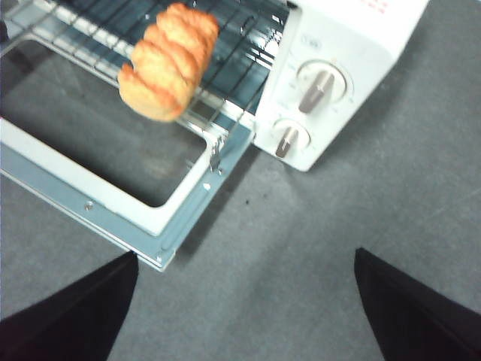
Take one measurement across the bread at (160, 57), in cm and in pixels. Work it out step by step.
Real span ≈ 5.7 cm
Edge pixels: (136, 45), (200, 77)
Span in pixels = √((200 − 136)² + (77 − 45)²) = 72 px
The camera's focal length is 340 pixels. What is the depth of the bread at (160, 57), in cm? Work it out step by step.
Depth = focal length × real span ÷ span in pixels = 340 × 5.7 ÷ 72 = 26.9 cm
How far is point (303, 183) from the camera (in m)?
0.387
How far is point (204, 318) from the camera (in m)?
0.315
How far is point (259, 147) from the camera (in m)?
0.365
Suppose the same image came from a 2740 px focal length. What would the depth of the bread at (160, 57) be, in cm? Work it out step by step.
Depth = focal length × real span ÷ span in pixels = 2740 × 5.7 ÷ 72 = 216.9 cm
